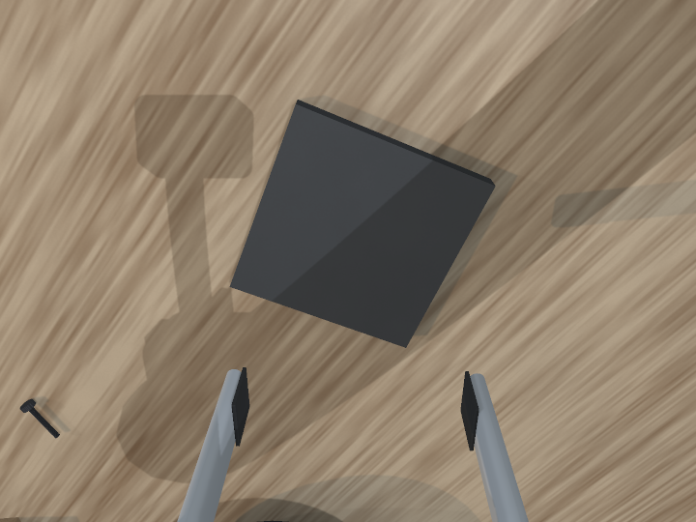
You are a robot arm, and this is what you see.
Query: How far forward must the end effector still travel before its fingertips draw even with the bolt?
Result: 0.095 metres
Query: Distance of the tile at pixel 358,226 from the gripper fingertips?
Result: 0.093 metres
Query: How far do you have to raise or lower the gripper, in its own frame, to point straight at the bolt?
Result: down 0.100 metres
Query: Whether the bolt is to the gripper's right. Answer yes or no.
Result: no
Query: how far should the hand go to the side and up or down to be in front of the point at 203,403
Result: left 0.080 metres / down 0.094 metres
